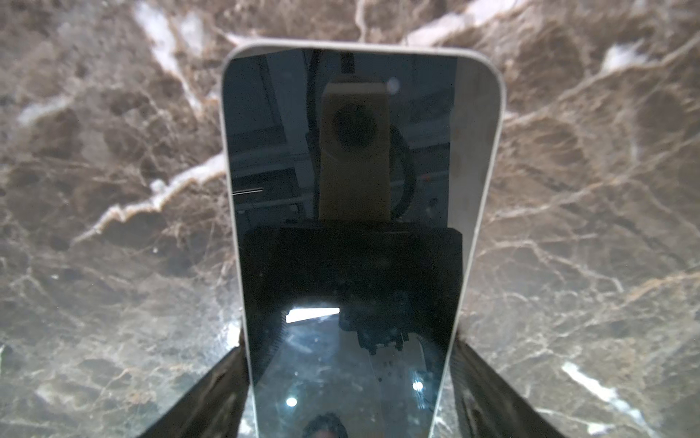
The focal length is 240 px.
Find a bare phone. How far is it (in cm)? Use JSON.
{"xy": [348, 190], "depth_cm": 7.4}
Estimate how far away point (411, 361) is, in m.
0.092
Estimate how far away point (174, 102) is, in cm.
7.0
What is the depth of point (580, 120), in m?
0.071
